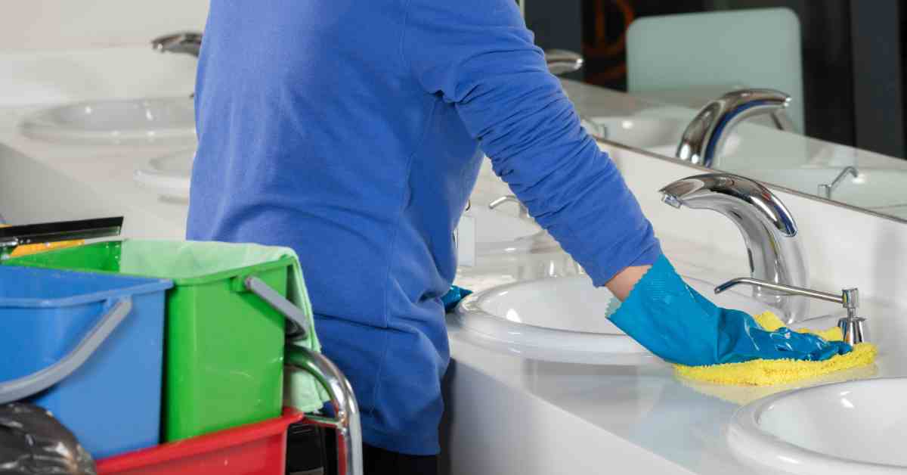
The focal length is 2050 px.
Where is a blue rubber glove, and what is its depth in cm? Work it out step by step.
Location: (707, 326)
Endpoints: (621, 304), (848, 352)
Apparent size = √((848 − 621)² + (352 − 304)²) = 232 px
Actual size ≈ 31.7 cm
Depth = focal length × actual size ÷ apparent size = 2050 × 31.7 ÷ 232 = 280.1 cm
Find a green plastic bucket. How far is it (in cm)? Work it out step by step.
Location: (202, 328)
Endpoints: (121, 243), (278, 415)
Apparent size = √((278 − 121)² + (415 − 243)²) = 233 px
Actual size ≈ 27.3 cm
Depth = focal length × actual size ÷ apparent size = 2050 × 27.3 ÷ 233 = 240.2 cm
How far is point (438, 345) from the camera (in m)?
2.950
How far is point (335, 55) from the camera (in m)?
2.771
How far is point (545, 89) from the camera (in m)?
2.727
